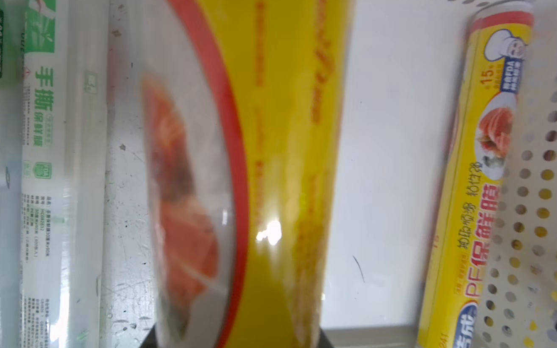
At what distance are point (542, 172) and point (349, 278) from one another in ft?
0.577

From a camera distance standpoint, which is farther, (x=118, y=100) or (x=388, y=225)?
(x=388, y=225)

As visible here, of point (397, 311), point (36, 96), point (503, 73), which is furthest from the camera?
point (397, 311)

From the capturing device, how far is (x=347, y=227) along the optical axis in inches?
10.52

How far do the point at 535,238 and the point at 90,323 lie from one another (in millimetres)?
353

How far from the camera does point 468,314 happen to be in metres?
0.264

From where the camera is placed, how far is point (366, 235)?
27.4 centimetres

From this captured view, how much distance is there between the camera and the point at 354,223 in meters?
0.269

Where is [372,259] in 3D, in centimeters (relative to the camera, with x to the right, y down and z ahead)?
(8.4, 7.4, 27.8)

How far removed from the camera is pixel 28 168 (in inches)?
5.67

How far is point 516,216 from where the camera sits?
10.92 inches

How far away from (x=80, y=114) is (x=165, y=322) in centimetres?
14.8

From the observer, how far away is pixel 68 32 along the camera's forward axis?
0.476 feet

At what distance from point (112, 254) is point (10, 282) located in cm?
6.3

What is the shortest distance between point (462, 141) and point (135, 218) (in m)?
0.278

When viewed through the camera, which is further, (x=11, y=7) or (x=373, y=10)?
(x=373, y=10)

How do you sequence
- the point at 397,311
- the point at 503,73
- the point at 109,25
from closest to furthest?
the point at 109,25 → the point at 503,73 → the point at 397,311

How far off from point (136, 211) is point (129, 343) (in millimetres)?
102

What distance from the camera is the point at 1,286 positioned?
0.151 m

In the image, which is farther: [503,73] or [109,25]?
[503,73]

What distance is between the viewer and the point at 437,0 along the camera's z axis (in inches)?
10.25

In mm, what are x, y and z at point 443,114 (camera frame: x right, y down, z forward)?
(149, -51, 288)

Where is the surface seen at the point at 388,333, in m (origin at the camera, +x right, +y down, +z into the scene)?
(0.101, 0.142, 0.285)
